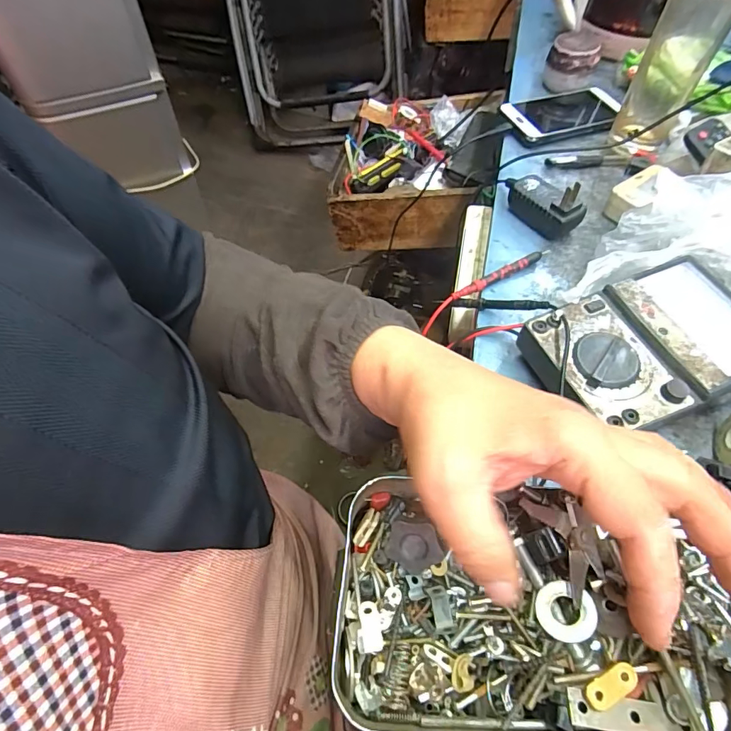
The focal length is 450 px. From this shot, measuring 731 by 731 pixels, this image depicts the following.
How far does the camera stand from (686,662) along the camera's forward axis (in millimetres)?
215

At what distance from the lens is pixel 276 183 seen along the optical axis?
2.043 metres

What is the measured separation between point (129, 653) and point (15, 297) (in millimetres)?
142

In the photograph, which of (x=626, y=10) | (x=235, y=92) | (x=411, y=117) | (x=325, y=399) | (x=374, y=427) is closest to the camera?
(x=325, y=399)

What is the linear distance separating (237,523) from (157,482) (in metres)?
0.053

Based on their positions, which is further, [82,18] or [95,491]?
[82,18]

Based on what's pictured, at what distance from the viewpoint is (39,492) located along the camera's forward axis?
155mm

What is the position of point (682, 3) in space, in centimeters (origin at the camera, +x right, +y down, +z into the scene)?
(29.8, -33.8, 43.5)

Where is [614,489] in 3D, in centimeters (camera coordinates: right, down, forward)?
(9.7, 4.9, 17.1)

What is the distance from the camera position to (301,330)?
0.899 feet

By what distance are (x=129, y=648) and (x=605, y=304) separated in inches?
14.65

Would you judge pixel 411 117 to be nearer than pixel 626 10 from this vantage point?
No

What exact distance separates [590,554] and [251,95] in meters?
2.294

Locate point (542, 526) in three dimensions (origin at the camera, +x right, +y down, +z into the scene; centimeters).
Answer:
(9.6, 8.8, 23.8)

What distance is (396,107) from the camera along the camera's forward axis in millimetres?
888

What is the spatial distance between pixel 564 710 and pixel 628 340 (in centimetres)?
24.9

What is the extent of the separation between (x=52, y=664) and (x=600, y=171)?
624 millimetres

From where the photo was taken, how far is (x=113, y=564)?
6.57 inches

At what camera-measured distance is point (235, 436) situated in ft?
0.853

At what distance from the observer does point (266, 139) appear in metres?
2.139

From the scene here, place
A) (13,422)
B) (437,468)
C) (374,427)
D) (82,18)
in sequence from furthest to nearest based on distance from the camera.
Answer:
(82,18) > (374,427) > (437,468) > (13,422)

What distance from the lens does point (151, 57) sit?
1177 mm

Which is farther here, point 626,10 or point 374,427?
point 626,10
